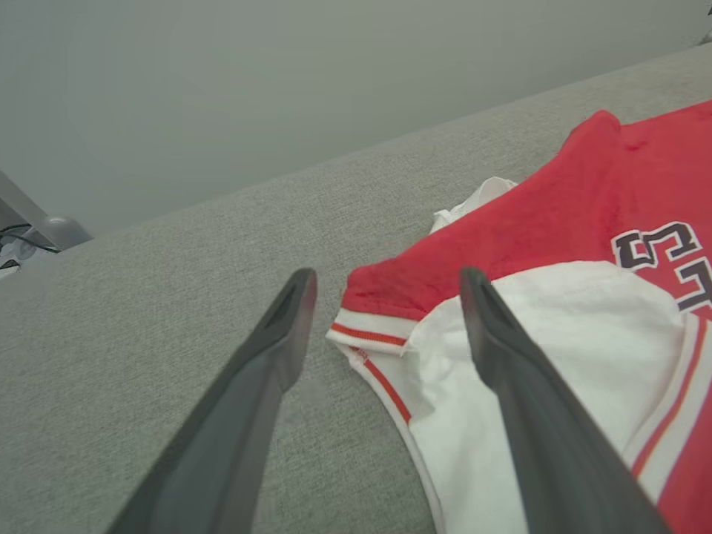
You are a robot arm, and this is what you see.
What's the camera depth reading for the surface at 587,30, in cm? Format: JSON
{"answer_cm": 53.6}
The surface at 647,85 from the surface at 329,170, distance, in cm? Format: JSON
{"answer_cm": 31.4}
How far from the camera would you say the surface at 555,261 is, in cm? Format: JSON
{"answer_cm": 17.8}
